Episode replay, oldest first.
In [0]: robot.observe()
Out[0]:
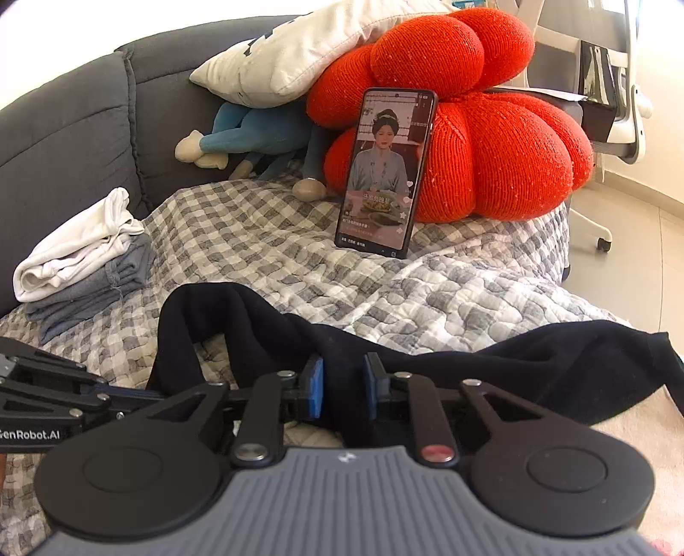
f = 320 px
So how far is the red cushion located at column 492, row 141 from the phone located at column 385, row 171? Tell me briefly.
Approximately 106 mm.

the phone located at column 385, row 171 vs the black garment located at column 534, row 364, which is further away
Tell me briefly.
Farther: the phone

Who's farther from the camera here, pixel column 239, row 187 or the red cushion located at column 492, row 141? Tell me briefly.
Pixel column 239, row 187.

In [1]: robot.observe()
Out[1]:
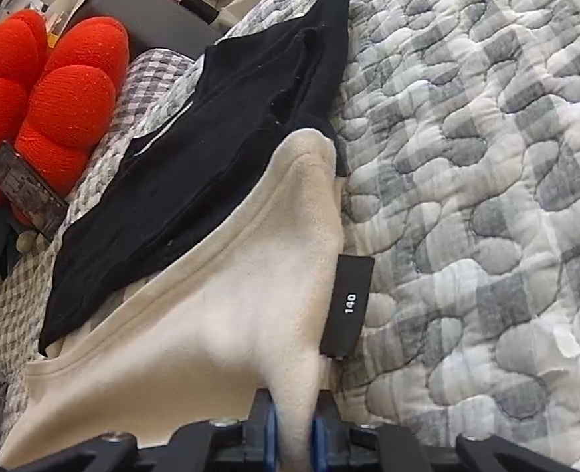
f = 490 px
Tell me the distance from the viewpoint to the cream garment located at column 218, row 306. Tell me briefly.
About 200 mm.

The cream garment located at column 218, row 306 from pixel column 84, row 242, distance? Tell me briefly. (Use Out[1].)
About 330 mm.

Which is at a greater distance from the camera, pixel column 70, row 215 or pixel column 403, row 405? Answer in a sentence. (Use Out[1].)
Pixel column 70, row 215 is farther.

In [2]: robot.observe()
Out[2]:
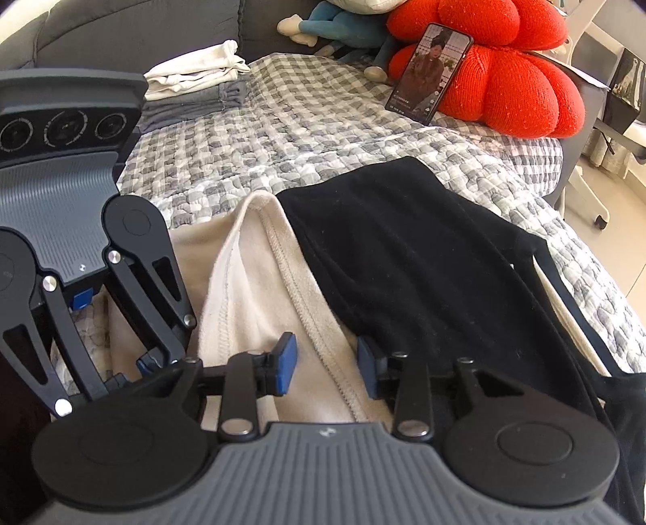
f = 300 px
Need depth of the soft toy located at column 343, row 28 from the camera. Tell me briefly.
Maybe 492 mm.

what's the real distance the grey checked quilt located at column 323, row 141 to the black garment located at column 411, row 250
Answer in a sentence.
The distance is about 205 mm.

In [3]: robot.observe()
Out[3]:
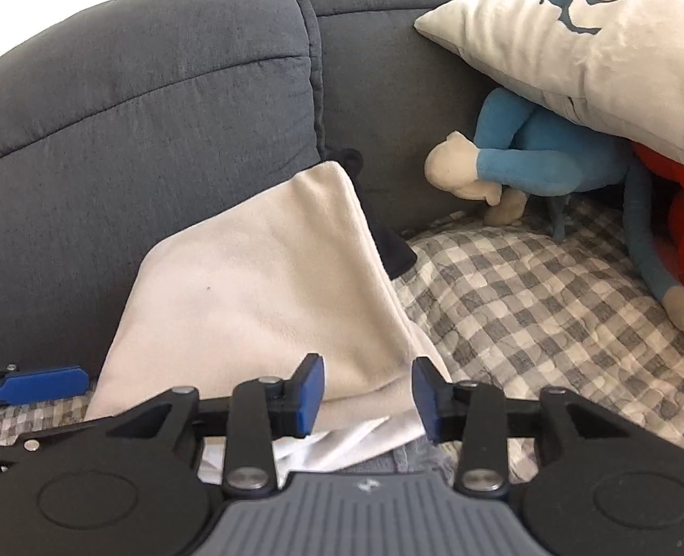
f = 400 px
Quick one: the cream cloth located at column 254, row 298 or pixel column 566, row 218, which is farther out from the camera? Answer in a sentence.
Pixel column 566, row 218 is more distant.

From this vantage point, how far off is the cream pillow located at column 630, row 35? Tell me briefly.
211 mm from the camera.

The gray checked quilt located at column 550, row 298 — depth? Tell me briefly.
Depth: 317 mm.

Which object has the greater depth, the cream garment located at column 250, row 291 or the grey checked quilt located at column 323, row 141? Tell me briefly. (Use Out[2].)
The grey checked quilt, by depth.

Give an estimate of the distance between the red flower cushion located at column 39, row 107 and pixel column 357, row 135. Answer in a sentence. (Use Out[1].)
They're about 603 mm apart.

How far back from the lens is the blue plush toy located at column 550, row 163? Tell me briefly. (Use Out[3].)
Approximately 335 mm.

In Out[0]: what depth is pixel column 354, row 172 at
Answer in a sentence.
It's 294 mm away.

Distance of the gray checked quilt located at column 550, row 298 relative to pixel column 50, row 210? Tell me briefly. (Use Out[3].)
roughly 508 mm

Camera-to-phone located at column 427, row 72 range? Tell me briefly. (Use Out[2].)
Roughly 337 mm.

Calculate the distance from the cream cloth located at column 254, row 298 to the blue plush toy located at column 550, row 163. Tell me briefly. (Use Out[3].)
approx 297 mm

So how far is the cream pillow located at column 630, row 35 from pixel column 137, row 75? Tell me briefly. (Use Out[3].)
Estimated: 465 mm.

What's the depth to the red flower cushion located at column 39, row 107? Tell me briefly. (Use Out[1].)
About 654 mm.

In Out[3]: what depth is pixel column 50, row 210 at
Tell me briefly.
About 343 mm from the camera.

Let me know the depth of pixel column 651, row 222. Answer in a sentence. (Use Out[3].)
It's roughly 333 mm from the lens.

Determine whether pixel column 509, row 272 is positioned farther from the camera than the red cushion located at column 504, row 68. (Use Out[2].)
No

